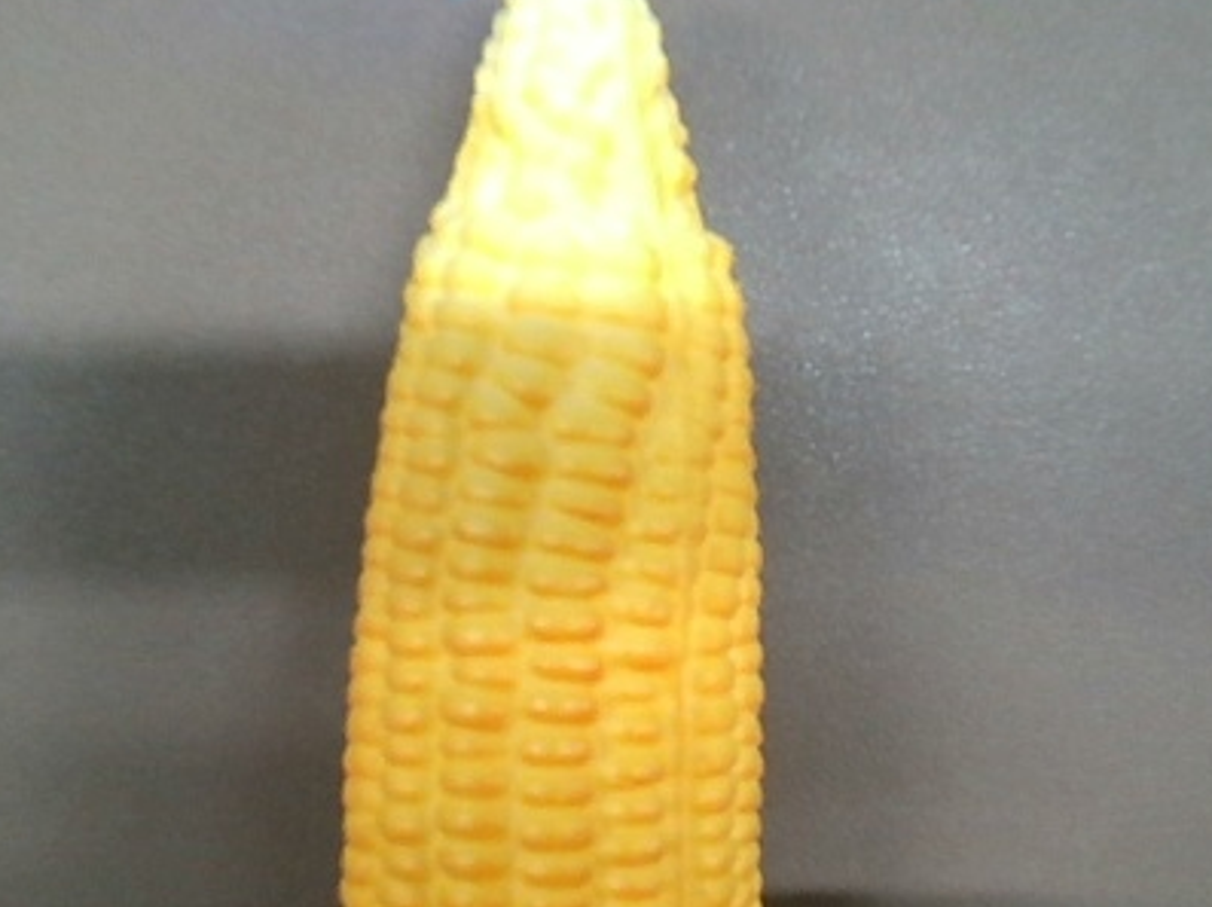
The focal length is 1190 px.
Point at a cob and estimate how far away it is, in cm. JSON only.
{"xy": [554, 670], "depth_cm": 12.0}
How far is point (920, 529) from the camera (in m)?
0.153
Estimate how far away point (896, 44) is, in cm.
14.4
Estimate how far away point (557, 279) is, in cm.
11.9
